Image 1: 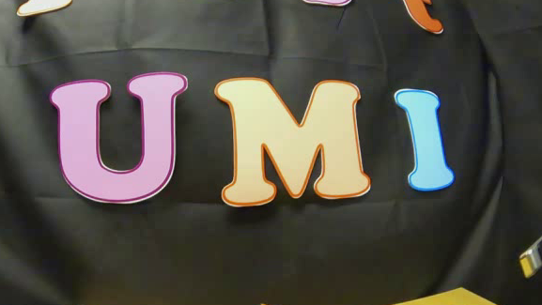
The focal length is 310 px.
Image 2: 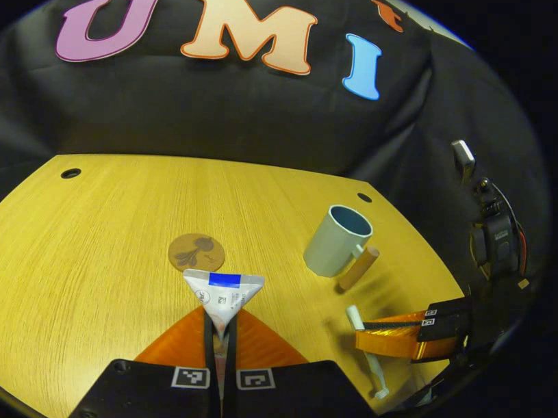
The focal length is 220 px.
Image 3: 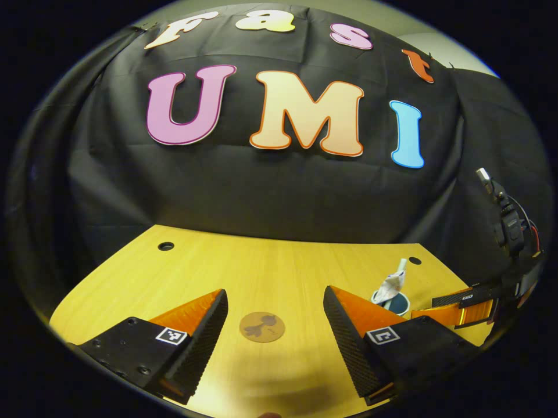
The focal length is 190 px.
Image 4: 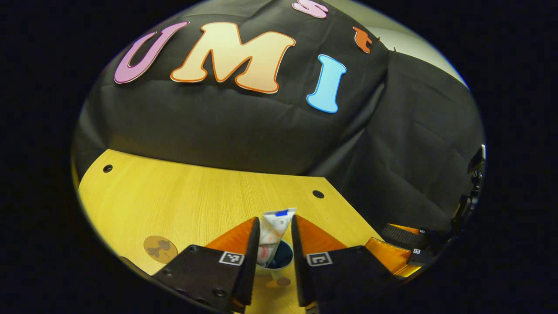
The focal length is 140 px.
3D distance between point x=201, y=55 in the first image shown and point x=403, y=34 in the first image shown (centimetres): 60.0
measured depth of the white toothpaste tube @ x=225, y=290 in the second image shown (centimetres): 11.9
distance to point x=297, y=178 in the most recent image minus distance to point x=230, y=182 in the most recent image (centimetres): 15.5
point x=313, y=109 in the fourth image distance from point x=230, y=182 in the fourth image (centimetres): 42.0
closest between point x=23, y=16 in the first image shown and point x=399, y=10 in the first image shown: point x=23, y=16 in the first image shown
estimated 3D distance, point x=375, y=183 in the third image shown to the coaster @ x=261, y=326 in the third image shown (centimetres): 55.8
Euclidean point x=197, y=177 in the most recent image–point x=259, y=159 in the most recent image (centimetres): 23.8
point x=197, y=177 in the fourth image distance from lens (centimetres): 39.9
